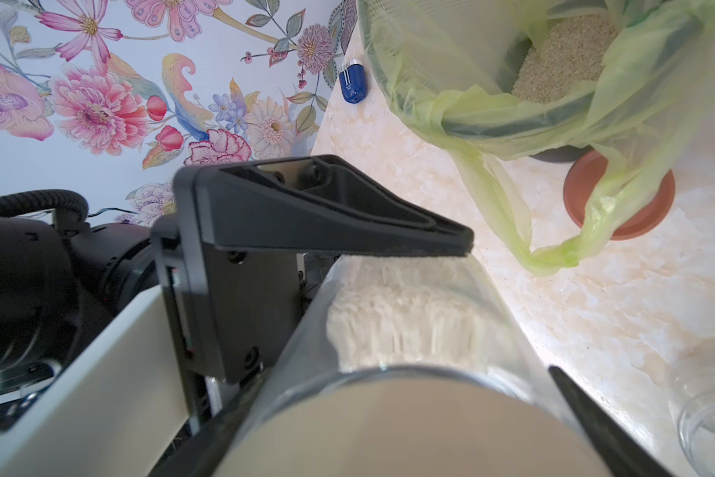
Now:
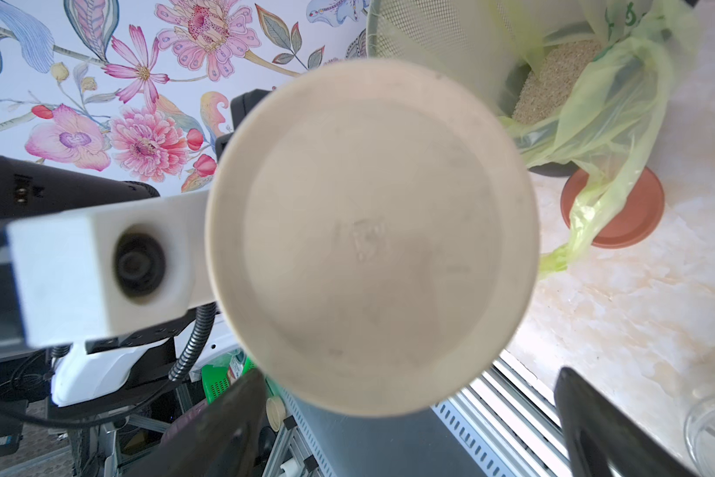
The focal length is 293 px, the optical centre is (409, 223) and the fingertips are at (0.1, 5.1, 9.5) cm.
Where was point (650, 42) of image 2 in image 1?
out of view
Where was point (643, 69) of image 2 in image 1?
[700, 33]
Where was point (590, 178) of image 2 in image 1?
[610, 165]
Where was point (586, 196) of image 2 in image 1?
[606, 185]
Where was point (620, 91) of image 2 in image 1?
[669, 60]
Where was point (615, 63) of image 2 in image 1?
[667, 25]
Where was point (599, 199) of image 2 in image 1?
[622, 189]
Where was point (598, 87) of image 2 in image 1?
[643, 55]
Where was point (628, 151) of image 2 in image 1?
[661, 135]
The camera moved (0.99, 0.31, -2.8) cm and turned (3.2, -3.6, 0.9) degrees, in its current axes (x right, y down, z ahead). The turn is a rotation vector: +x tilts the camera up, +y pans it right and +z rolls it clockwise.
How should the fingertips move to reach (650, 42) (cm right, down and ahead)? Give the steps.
In image 1: out of view, so can't triangulate
Depth by eye ≈ 13.6 cm
Right of the camera ≈ 11.3 cm
Down from the camera ≈ -7.8 cm
From the fingertips = (right, down, depth) - fingertips = (11.3, -7.8, 13.6) - (0.1, 5.1, 9.5) = (11.2, -12.9, 4.1) cm
Between the fingers? no
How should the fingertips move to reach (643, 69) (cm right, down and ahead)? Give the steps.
In image 1: (700, 33)
Lens distortion: small
With the camera's turn undone = (700, 33) rotated by (-3.2, 3.6, -0.9) degrees = (724, 39)
Disparity in x = 724 - 643 = 81 px
Pixels from centre = 724 - 409 = 315 px
Depth = (focal length × move right - pixels from centre × move ahead) / disparity = (293 × 0.99 - 315 × (-2.8)) / 81 = (290.07 - (-882)) / 81 = 1172.07 / 81 = 14.5 cm
Right of the camera ≈ 11.7 cm
Down from the camera ≈ -7.0 cm
From the fingertips = (right, down, depth) - fingertips = (11.7, -7.0, 14.5) - (0.1, 5.1, 9.5) = (11.6, -12.1, 5.0) cm
Between the fingers? no
